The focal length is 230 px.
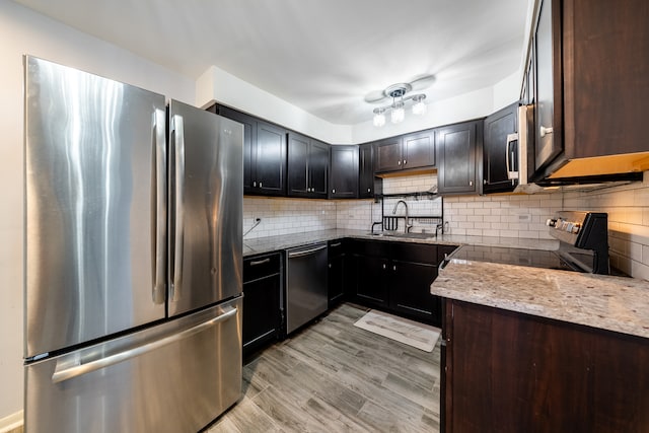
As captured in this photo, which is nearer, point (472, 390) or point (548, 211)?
point (472, 390)

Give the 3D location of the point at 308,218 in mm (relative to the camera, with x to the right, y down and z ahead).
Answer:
(-232, 30, 3447)

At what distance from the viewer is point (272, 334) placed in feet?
7.04

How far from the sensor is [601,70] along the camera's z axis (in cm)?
65

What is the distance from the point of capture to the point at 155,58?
1.93 metres

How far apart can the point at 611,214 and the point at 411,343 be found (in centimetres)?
172

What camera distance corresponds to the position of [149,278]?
3.76 feet

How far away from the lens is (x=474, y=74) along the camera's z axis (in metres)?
2.21

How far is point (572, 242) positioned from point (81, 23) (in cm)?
323

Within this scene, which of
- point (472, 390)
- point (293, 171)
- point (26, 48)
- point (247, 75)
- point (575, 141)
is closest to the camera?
point (575, 141)

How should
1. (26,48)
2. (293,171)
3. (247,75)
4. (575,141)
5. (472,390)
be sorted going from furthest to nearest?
(293,171), (247,75), (26,48), (472,390), (575,141)

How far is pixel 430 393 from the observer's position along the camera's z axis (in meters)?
1.63

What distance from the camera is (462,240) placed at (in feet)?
7.89

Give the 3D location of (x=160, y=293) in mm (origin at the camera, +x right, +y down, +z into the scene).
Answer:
(-830, 391, 1184)

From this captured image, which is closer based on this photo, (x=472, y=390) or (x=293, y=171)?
(x=472, y=390)

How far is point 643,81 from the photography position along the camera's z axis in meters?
0.62

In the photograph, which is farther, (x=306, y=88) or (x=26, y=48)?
(x=306, y=88)

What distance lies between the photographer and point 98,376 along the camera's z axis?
102 cm

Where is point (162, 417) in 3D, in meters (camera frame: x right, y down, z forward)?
(-0.83, 1.03, 1.20)

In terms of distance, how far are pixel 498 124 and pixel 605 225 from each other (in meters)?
1.61

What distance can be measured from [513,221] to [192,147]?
3077mm

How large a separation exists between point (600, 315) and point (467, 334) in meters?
0.35

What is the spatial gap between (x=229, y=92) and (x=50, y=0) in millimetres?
1090
